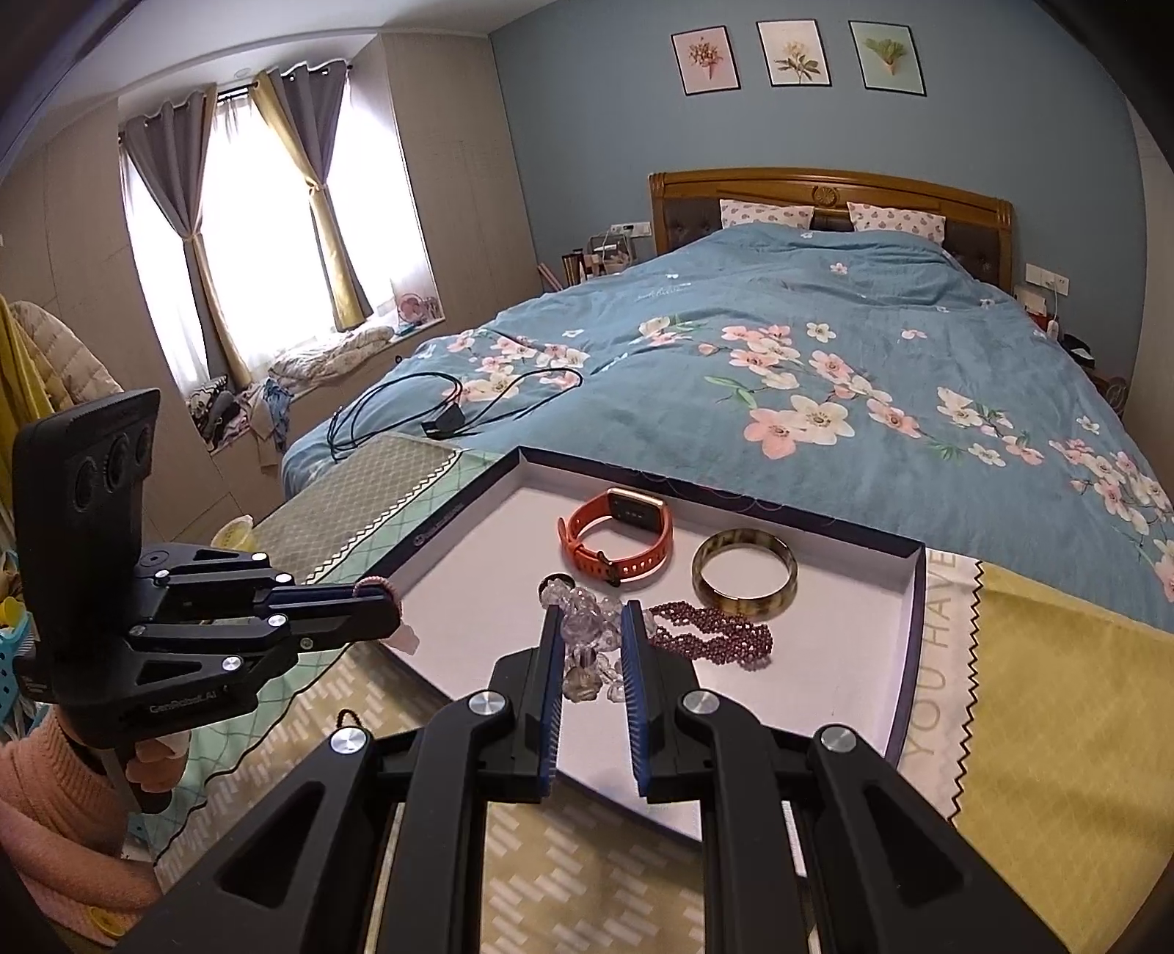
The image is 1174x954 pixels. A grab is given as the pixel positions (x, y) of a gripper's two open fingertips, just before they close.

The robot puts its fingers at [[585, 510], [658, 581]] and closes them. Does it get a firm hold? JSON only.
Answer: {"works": true}

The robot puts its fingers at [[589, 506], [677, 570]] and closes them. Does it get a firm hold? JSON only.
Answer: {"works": true}

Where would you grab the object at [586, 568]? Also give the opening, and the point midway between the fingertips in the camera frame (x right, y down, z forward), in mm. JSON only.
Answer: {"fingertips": [[549, 542], [684, 545]], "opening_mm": 87, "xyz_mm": [16, 23, 284]}

